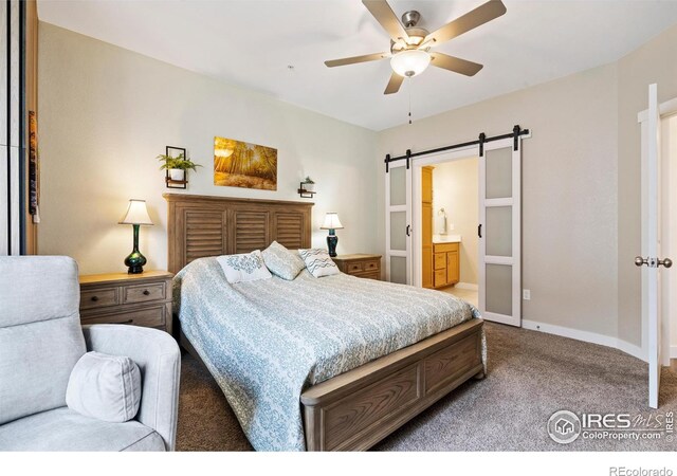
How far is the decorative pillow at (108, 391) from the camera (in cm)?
116.5
